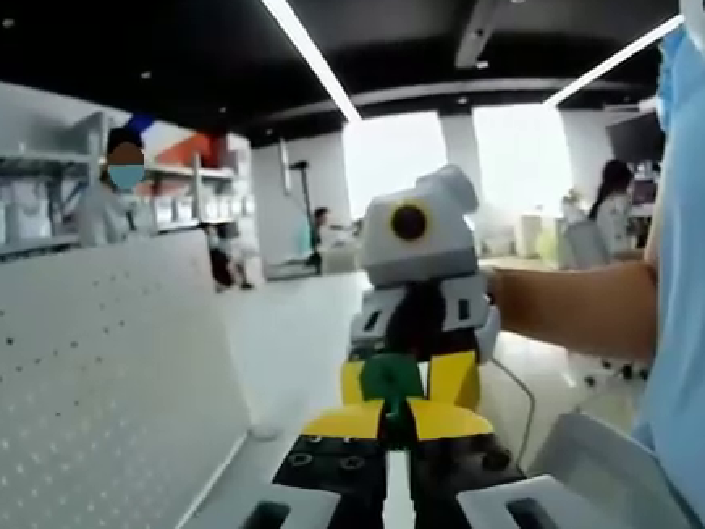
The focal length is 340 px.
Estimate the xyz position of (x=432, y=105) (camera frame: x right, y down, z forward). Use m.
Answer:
(1.221, -2.481, 4.874)

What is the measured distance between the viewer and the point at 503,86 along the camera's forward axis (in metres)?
4.072

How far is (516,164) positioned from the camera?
15.477ft

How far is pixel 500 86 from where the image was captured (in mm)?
4075

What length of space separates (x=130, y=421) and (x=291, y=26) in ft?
8.777

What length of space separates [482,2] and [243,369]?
3.305 meters

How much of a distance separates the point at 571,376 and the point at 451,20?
10.974 feet

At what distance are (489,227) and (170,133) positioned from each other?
4.644 metres

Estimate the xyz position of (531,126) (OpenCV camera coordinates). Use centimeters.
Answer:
(281.1, -217.0, 460.6)

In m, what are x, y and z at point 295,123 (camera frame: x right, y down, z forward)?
(-0.970, -2.247, 5.183)

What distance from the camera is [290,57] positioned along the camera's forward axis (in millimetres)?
3129

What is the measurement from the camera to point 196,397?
448 millimetres

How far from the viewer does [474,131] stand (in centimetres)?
481.3

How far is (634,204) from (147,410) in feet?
9.343

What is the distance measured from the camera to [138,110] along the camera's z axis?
2951 mm

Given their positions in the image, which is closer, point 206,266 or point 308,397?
point 206,266

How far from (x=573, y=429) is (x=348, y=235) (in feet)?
12.309

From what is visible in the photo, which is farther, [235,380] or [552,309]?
[235,380]

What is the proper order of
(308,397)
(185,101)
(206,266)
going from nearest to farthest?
(206,266) → (308,397) → (185,101)

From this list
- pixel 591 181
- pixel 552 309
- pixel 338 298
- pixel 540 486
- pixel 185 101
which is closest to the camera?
pixel 540 486

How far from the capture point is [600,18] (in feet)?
7.097

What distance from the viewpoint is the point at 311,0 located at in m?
2.261

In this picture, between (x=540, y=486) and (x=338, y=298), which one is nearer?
(x=540, y=486)
